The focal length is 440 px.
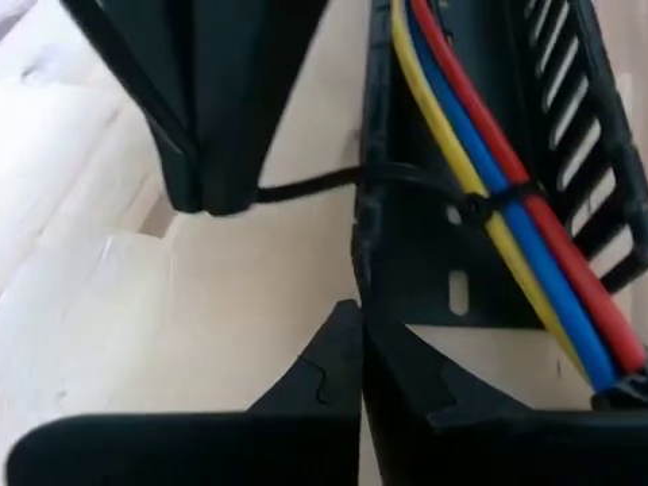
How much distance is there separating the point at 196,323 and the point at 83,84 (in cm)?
12.8

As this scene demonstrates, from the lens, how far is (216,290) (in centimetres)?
13.3

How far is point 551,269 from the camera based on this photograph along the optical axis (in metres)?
0.089

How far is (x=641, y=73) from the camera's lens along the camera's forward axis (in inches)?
6.05

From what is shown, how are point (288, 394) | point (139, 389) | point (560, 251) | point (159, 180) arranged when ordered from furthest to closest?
point (159, 180) > point (139, 389) > point (560, 251) > point (288, 394)

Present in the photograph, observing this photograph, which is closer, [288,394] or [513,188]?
[288,394]

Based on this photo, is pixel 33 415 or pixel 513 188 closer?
pixel 513 188

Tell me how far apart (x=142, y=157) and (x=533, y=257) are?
0.451 ft

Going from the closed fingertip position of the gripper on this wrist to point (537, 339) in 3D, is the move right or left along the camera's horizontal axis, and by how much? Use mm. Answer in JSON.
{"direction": "right", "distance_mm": 47}

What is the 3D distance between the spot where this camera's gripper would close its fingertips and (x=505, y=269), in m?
0.048

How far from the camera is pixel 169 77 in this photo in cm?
7.2

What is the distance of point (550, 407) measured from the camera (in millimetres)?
108

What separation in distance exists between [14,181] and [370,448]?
16.0cm

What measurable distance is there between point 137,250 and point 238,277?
3.7 cm

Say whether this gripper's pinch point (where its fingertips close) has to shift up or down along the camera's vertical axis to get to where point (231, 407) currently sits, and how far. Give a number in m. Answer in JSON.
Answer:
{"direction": "down", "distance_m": 0.024}

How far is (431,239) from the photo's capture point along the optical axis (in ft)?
0.434

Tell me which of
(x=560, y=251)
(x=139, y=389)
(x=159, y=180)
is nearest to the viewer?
(x=560, y=251)

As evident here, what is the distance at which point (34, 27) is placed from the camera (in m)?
0.212

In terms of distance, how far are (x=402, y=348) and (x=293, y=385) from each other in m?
0.023

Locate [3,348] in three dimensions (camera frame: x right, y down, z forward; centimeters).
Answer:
(-9.8, 3.3, 13.2)

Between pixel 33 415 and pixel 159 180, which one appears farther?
pixel 159 180

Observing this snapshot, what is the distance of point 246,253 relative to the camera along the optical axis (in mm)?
138

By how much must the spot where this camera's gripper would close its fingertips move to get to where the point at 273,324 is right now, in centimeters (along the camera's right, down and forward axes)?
(-2.4, 0.3, 1.6)

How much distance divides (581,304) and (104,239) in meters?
0.140

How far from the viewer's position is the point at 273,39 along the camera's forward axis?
0.072 metres

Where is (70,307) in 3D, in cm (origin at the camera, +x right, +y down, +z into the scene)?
(-8.0, 2.0, 13.6)

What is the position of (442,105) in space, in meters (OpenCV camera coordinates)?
(0.028, -0.033, 0.105)
